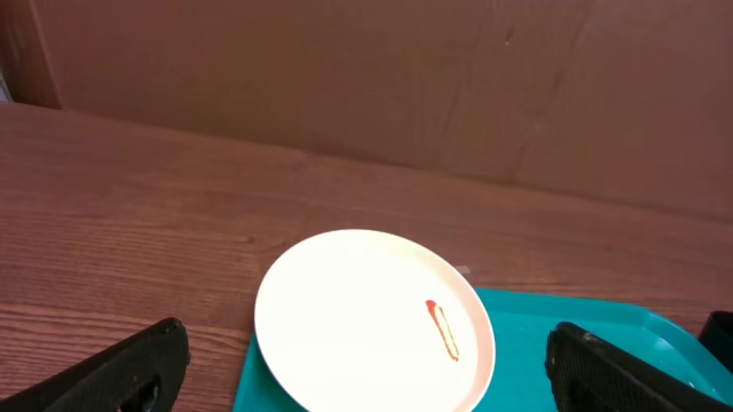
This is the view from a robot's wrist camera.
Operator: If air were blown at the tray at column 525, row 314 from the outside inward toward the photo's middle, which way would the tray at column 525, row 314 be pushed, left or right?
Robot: left
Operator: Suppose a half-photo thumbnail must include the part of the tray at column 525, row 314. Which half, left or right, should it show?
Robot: right
